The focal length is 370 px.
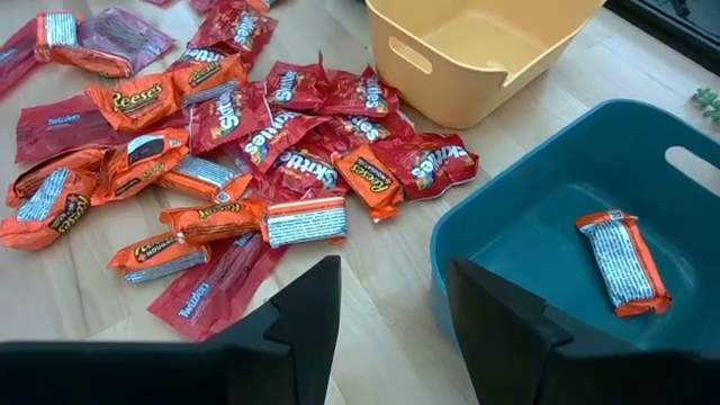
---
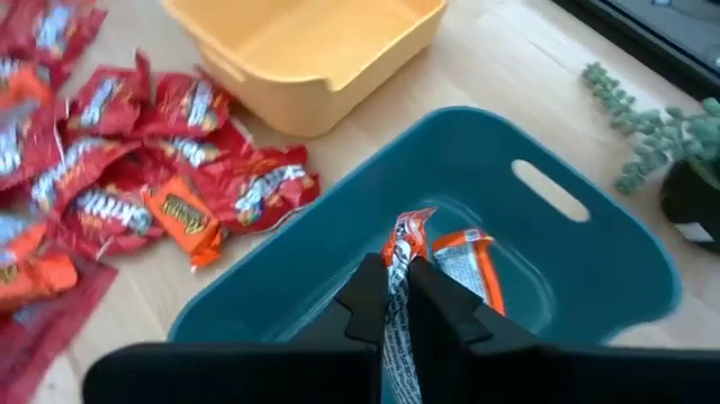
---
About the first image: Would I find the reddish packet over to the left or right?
left

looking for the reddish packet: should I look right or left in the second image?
left

